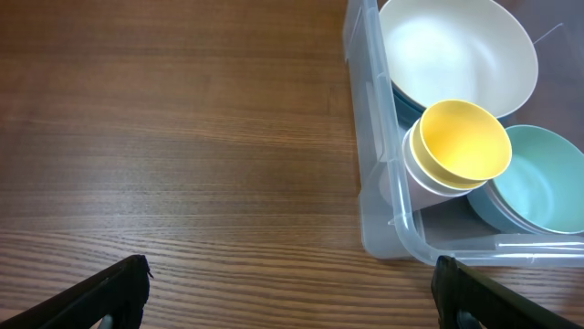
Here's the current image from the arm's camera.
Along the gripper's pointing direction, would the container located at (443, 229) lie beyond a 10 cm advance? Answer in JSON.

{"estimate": true}

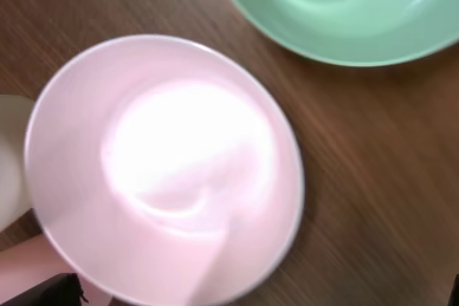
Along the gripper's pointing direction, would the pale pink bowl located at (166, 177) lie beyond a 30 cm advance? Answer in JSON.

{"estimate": false}

